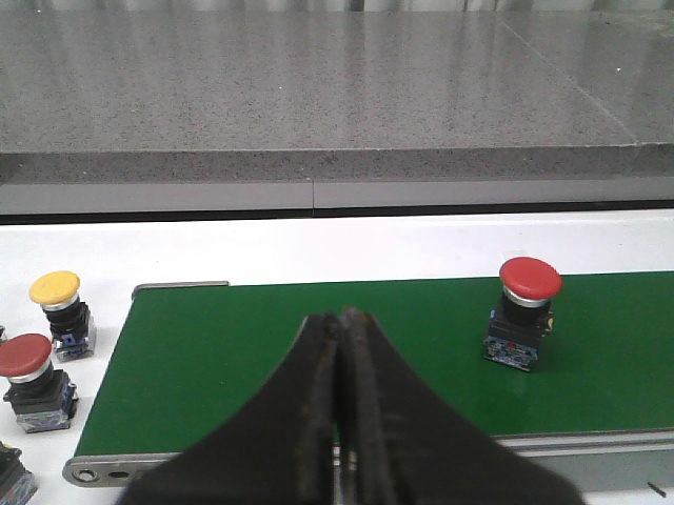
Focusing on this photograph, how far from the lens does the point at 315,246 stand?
1.939 feet

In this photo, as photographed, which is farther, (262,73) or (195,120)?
(262,73)

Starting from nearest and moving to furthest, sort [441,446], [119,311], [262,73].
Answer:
[441,446], [119,311], [262,73]

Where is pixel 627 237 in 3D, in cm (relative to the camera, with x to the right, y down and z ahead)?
(34.0, 1.0, 61.2)

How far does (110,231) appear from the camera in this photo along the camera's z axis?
60.8 cm

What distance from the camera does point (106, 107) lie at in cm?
66.0

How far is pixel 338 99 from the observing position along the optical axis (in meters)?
0.70

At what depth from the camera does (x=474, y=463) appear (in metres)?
0.06

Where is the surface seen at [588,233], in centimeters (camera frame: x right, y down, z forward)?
(29.7, 0.5, 61.8)

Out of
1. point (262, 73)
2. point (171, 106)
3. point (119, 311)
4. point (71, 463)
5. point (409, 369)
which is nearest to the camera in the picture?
point (409, 369)

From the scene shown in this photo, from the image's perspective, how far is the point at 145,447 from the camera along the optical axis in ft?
1.03

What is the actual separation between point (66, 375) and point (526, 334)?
0.34 m

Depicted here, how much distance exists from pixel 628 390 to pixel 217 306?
303 millimetres

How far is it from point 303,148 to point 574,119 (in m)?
0.35

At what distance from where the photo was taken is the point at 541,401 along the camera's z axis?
0.34 m

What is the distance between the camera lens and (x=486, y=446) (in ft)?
0.21

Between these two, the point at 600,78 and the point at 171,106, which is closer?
the point at 171,106

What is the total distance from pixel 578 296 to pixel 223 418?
29.4 cm

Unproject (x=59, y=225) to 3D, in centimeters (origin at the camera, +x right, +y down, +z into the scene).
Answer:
(-33.0, -0.4, 61.7)

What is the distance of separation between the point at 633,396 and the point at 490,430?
105 millimetres

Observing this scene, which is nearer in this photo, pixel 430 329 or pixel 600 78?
pixel 430 329

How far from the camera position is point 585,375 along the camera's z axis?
0.36 metres

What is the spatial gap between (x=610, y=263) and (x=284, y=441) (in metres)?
0.59
